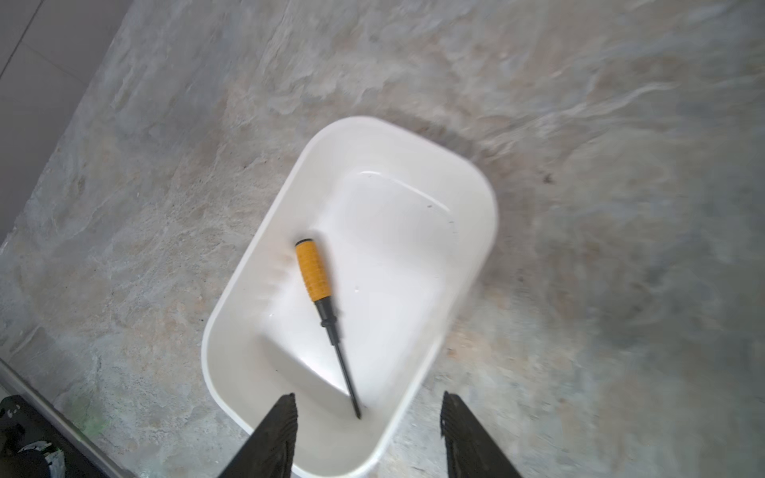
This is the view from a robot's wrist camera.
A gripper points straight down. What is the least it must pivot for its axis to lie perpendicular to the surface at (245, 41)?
Around 0 degrees
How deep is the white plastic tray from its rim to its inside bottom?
Around 56 mm
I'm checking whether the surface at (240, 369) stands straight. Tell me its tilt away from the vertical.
Around 17 degrees
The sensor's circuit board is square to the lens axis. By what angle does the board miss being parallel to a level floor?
Around 15 degrees
